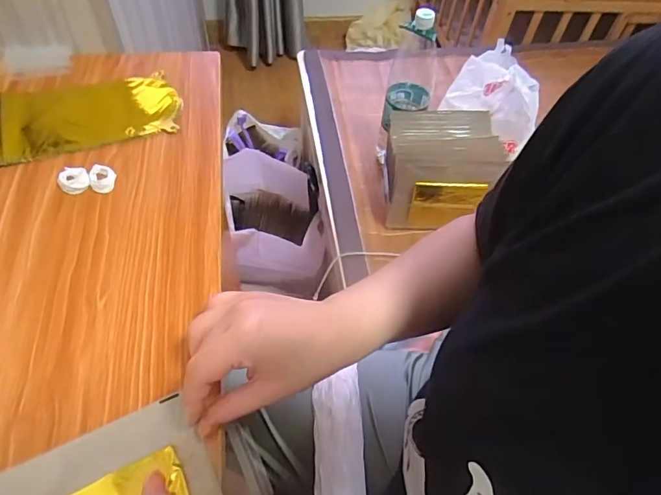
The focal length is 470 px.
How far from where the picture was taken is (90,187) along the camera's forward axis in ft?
1.569

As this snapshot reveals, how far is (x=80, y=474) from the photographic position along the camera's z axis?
0.318m

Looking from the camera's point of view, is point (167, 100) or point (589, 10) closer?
point (167, 100)

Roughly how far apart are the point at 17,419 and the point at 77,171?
0.248 metres

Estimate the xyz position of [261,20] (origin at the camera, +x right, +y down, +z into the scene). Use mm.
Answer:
(-278, -910, 1875)

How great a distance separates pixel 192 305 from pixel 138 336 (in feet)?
0.159

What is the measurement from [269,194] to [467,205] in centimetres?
59.8

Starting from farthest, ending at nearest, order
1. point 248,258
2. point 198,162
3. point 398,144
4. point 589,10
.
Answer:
point 589,10, point 248,258, point 398,144, point 198,162

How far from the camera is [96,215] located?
463 mm

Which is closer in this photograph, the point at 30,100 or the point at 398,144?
the point at 30,100

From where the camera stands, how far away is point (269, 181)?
1235 mm

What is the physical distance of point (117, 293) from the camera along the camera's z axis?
405mm

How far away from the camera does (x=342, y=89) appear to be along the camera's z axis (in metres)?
1.128

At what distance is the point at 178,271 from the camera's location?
0.423 meters

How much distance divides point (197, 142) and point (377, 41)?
1.606 metres

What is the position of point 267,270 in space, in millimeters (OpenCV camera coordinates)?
(-158, 58, 1176)

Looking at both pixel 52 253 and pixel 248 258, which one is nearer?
pixel 52 253

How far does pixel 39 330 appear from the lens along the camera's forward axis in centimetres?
38.1

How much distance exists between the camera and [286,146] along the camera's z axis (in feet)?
4.618

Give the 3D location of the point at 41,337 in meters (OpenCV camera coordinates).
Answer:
(-0.232, 0.073, 0.377)

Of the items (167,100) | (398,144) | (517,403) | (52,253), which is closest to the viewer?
(517,403)

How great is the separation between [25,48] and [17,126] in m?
0.134

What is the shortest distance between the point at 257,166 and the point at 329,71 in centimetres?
29.4
